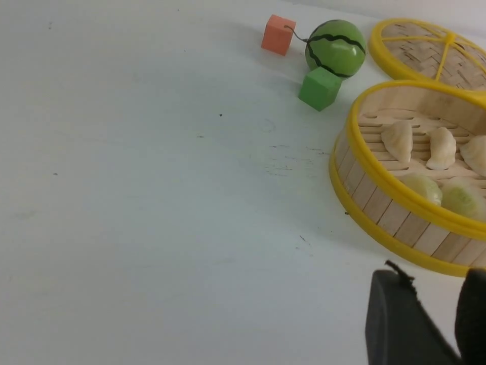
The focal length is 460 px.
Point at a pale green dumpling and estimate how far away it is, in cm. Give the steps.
Location: (417, 181)
Edges: (406, 174), (441, 197)
Span in pixels = √((441 − 406)² + (197 − 174)²) = 42 px
Actual span ≈ 3.9 cm
Depth = focal length × actual span ÷ span in pixels = 460 × 3.9 ÷ 42 = 42.7 cm
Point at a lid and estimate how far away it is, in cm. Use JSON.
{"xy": [420, 52], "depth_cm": 68.5}
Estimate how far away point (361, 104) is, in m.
0.483
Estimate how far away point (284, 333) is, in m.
0.347
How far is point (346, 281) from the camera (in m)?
0.395
